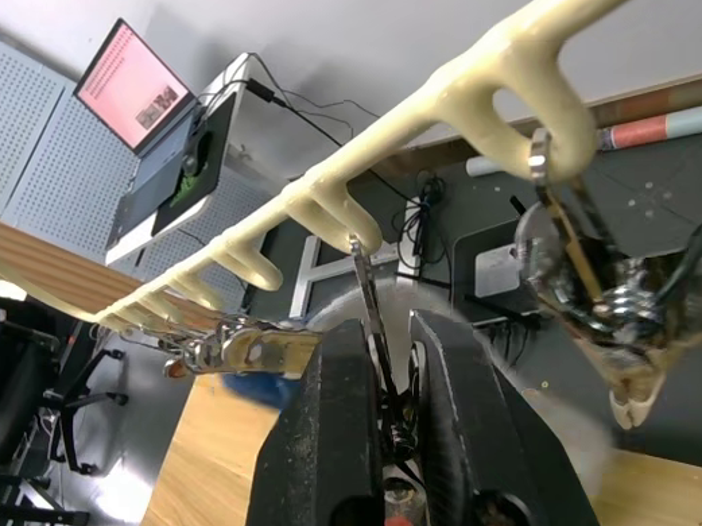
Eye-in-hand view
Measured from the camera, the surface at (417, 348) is 9.0 cm away.
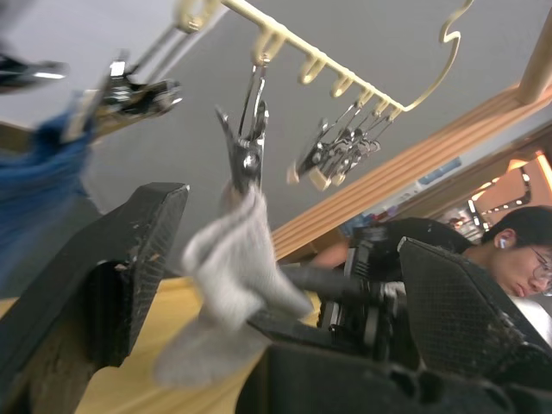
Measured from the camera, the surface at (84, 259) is 6.1 cm away.
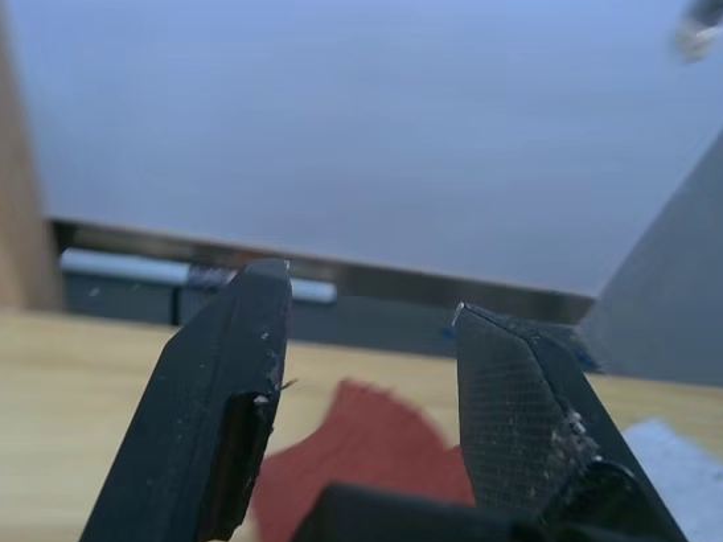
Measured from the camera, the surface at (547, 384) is 7.2 cm away.
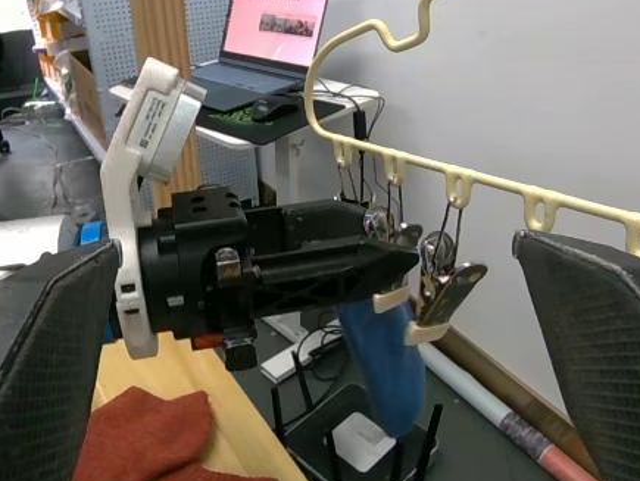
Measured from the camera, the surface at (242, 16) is 149.8 cm away.
